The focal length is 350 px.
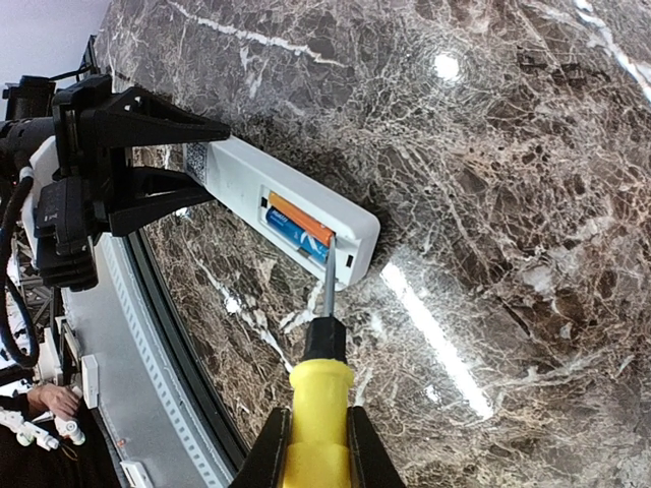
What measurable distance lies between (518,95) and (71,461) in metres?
1.08

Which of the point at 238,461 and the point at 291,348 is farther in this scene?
the point at 238,461

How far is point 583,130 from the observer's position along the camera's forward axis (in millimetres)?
101

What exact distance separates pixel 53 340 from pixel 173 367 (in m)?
0.81

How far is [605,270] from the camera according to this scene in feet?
0.33

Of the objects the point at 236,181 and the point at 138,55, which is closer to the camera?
the point at 236,181

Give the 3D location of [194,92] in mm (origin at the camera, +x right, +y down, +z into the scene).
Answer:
(-98, -123, 252)

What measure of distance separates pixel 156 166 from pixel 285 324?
20.1 cm

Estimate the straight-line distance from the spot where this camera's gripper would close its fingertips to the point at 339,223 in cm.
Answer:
8.1

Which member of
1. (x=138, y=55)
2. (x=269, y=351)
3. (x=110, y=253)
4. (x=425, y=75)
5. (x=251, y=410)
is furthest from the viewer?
(x=110, y=253)

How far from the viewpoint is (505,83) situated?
118 mm

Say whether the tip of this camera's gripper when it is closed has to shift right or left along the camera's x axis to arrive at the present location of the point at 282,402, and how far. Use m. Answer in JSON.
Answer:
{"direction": "left", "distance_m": 0.023}

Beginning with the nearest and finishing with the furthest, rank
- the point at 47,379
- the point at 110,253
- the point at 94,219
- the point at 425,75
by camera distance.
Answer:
the point at 425,75 → the point at 94,219 → the point at 110,253 → the point at 47,379

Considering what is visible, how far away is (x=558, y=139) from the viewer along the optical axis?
0.353ft

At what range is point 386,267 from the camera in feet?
0.53

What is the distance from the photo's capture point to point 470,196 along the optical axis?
5.26 inches

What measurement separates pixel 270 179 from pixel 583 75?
14.8 cm

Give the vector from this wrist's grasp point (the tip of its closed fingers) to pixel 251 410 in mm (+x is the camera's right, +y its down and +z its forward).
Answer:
(-48, 72, 145)

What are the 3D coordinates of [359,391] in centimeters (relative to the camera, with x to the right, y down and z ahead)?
(2.4, 7.9, 17.6)

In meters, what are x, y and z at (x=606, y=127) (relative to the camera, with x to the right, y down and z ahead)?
(0.109, -0.044, 0.094)

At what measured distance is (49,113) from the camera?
0.38m

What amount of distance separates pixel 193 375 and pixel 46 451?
78.3 cm

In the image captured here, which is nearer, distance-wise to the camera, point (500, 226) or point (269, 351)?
point (500, 226)

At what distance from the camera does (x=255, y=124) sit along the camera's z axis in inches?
8.22

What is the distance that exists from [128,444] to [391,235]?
1.978 feet

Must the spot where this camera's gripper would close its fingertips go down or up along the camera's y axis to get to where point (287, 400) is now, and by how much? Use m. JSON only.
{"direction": "down", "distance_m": 0.049}

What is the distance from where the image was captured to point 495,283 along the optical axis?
0.425ft
